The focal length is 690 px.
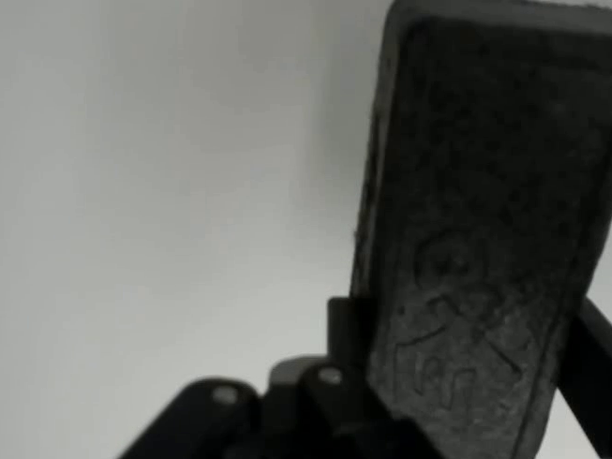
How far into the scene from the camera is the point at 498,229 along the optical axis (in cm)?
14.2

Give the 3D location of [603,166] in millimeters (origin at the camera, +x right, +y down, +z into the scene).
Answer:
(58, -12, 134)

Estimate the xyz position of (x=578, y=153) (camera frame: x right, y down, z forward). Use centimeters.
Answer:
(5.3, -1.5, 13.4)

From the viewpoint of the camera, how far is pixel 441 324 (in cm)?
15.3

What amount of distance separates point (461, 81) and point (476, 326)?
0.180 feet

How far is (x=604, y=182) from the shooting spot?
0.445ft

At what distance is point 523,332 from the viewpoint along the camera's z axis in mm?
152

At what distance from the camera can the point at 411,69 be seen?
13.1 cm

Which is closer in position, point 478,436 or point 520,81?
point 520,81

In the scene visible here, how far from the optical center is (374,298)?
15.4cm

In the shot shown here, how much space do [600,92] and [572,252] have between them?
0.034 meters

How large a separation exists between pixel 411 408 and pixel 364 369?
3.9 centimetres

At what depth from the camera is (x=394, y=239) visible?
0.478 feet

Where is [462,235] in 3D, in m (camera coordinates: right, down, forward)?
(0.033, 0.001, 0.144)

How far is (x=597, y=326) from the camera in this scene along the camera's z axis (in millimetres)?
144

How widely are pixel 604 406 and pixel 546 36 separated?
0.237 ft

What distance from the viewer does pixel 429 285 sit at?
0.490 feet

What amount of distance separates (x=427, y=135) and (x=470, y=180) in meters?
0.013
